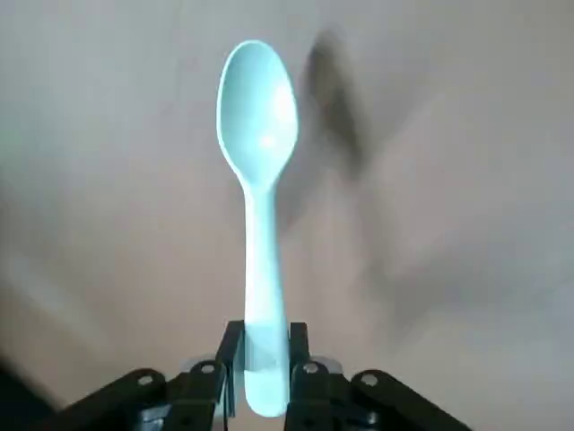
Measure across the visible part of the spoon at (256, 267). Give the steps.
True size ≈ 14.5 cm
Endpoints: (256, 40), (256, 412)
Size in the image = 412 − 40 = 372 px
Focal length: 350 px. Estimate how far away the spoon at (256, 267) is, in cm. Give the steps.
Depth = focal length × true size / size in the image = 350 × 14.5 / 372 = 13.6 cm
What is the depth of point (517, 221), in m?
0.146
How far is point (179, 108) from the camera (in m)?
0.195
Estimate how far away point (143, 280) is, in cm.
28.1
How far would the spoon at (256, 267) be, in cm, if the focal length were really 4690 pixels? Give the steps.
Depth = focal length × true size / size in the image = 4690 × 14.5 / 372 = 182.8 cm
